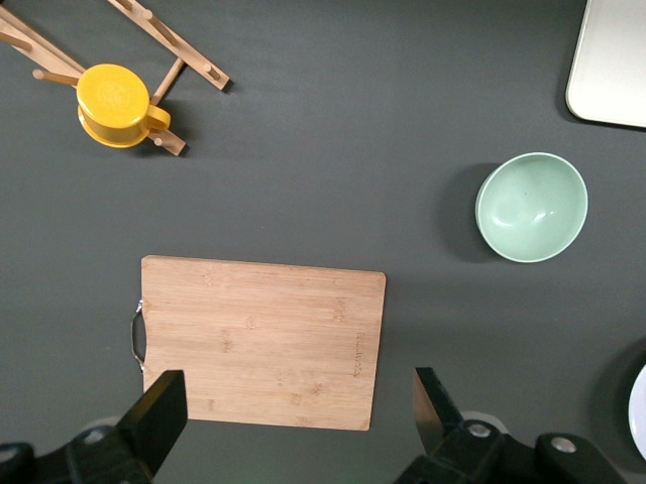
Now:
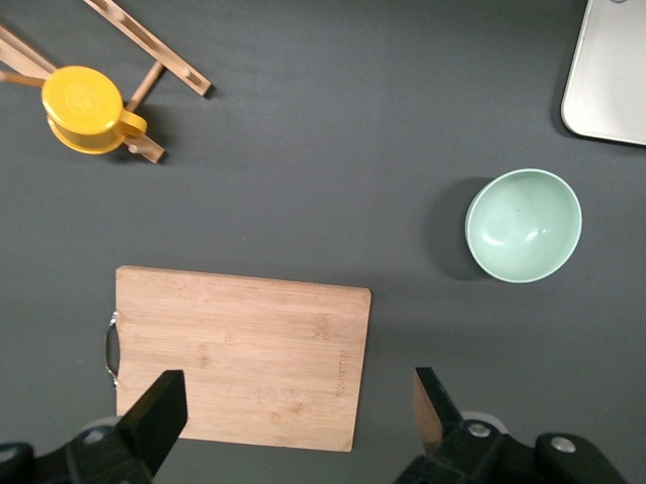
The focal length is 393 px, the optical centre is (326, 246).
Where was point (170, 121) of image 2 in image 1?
[190, 115]
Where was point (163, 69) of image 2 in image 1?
[183, 65]
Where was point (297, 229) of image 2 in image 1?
[313, 216]
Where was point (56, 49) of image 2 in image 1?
[81, 49]
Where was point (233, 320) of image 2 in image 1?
[254, 305]
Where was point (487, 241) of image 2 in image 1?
[496, 224]
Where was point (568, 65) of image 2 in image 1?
[572, 52]
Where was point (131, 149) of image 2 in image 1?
[156, 142]
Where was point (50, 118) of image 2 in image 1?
[83, 114]
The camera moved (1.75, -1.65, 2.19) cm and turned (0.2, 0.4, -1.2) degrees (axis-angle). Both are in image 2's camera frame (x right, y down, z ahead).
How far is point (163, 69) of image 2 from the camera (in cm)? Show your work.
Match in image 1: (183, 65)
Lens distortion: small
With the camera's turn undone = (183, 65) rotated by (-0.2, -0.4, 1.2) degrees = (184, 63)
Parallax in x = 184 - 163 = 21 px
Pixels from centre = 184 - 326 = -142 px
Depth = (focal length * move right - pixels from centre * move ahead) / parallax = (393 * 1.75 - (-142) * 2.19) / 21 = (687.75 - (-310.98)) / 21 = 998.73 / 21 = 47.6 cm
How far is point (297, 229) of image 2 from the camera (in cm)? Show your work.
Match in image 1: (313, 216)
Lens distortion: small
With the camera's turn undone = (313, 216) rotated by (-0.2, -0.4, 1.2) degrees = (311, 217)
Parallax in x = 311 - 297 = 14 px
Pixels from centre = 311 - 326 = -15 px
Depth = (focal length * move right - pixels from centre * move ahead) / parallax = (393 * 1.75 - (-15) * 2.19) / 14 = (687.75 - (-32.85)) / 14 = 720.6 / 14 = 51.5 cm
